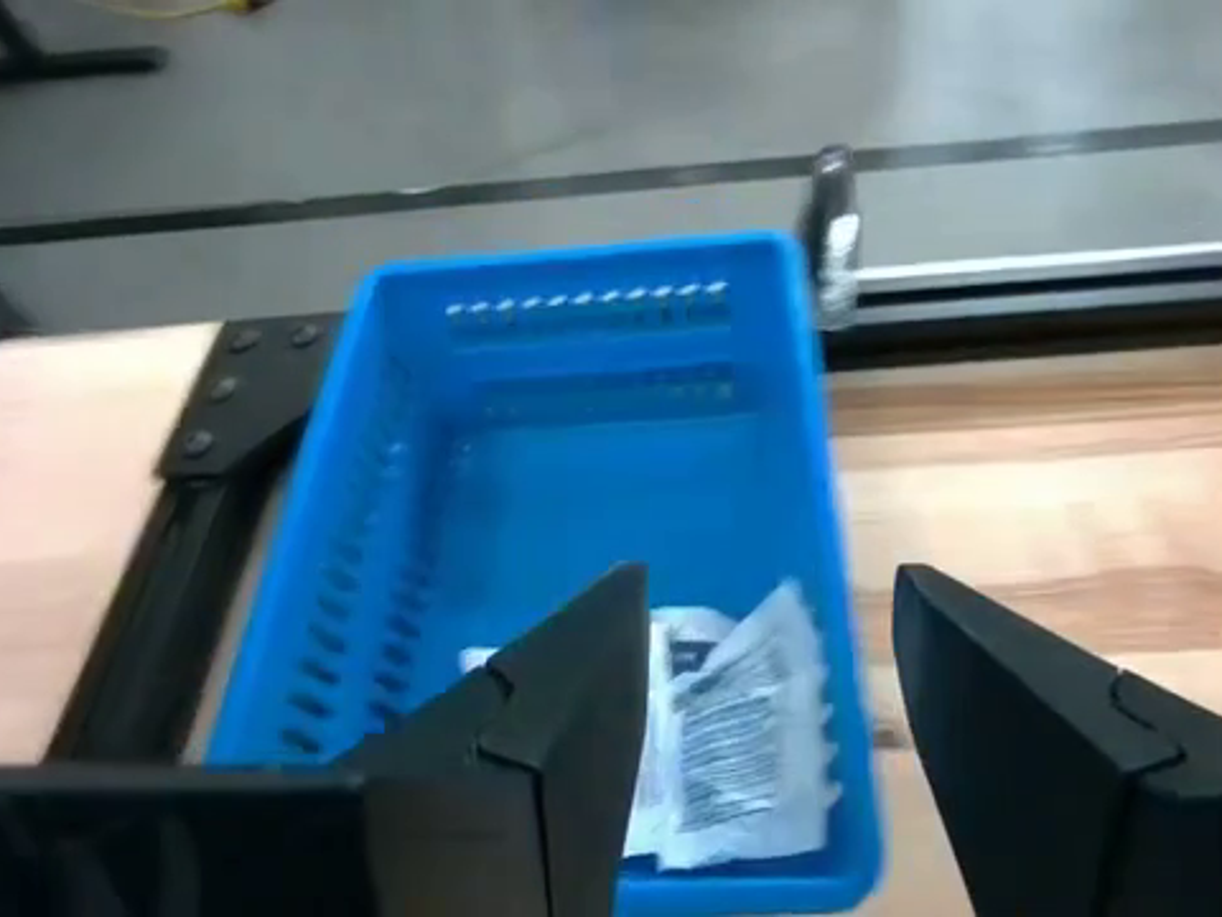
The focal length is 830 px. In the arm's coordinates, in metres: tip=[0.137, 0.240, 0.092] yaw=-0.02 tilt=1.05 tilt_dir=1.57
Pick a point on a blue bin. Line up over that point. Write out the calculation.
Blue bin: pixel (568, 419)
Where the gripper would land: (757, 789)
Gap right in the picture ≈ -0.049 m
Gap up in the picture ≈ 0.108 m
Picture right, in the arm's axes = (cos(yaw), sin(yaw)) = (cos(-0.02), sin(-0.02)) = (1.000, -0.020)
Picture up, in the arm's axes = (-sin(yaw), cos(yaw)) = (0.020, 1.000)
Move = gap right * picture right + gap up * picture up = -0.049 * (1.000, -0.020) + 0.108 * (0.020, 1.000) = (-0.047, 0.109) m
Target = tip + move = (0.137, 0.240) + (-0.047, 0.109) = (0.090, 0.349) m
Distance to move = sqrt((-0.047)^2 + 0.109^2) = 0.119 m
Lined up already (within 0.02 m)? 0.119 >= 0.02, so no
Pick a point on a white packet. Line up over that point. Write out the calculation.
White packet: pixel (744, 714)
Where the gripper would land: (757, 789)
Gap right in the picture ≈ -0.002 m
Gap up in the picture ≈ 0.016 m
Picture right, in the arm's axes = (cos(yaw), sin(yaw)) = (cos(-0.02), sin(-0.02)) = (1.000, -0.020)
Picture up, in the arm's axes = (-sin(yaw), cos(yaw)) = (0.020, 1.000)
Move = gap right * picture right + gap up * picture up = -0.002 * (1.000, -0.020) + 0.016 * (0.020, 1.000) = (-0.002, 0.016) m
Target = tip + move = (0.137, 0.240) + (-0.002, 0.016) = (0.135, 0.256) m
Distance to move = sqrt((-0.002)^2 + 0.016^2) = 0.016 m
Lined up already (within 0.02 m)? 0.016 < 0.02, so yes
